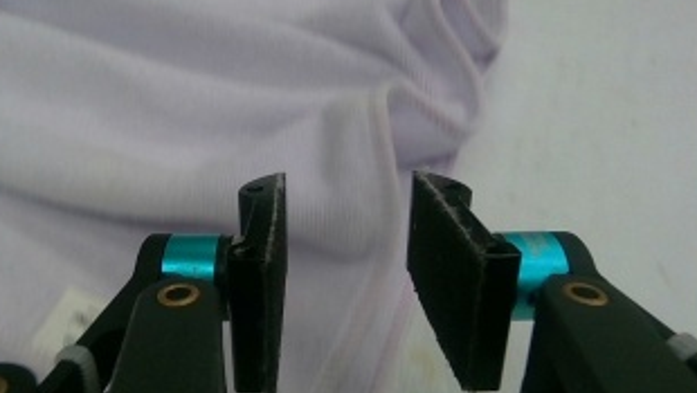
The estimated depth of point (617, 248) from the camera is 17.6 cm.
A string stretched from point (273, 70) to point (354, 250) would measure 9.7 cm.
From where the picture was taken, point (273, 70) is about 21.4 cm away.
